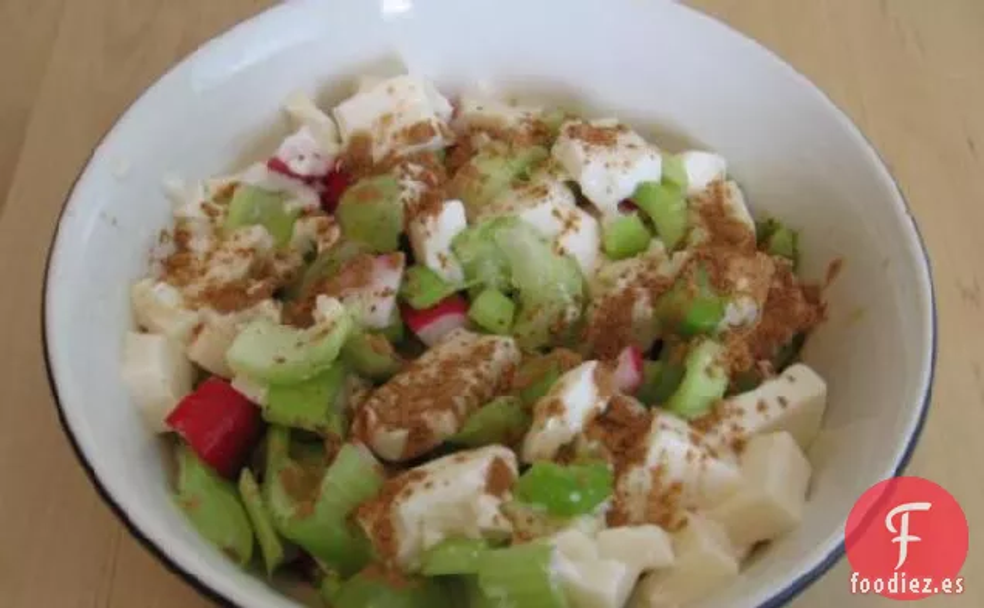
### The spot at [249, 73] or the green celery stalk chunk at pixel [321, 502], farther from camera? Return JSON.
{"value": "spot at [249, 73]"}

### The spot at [260, 181] or the spot at [415, 486], farther from camera? Return JSON.
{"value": "spot at [260, 181]"}

### Is the spot at [85, 299] less than 19 cm out from the lens? Return JSON.
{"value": false}

### Please tell me the depth of the red fruit piece at pixel [218, 426] as seen from the camera. Use cm. Return JSON.
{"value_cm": 38.8}

### Give the 3D distance separating the red fruit piece at pixel [218, 426] and the green celery stalk chunk at pixel [321, 502]. Use cm. Return JSON.
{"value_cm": 3.5}

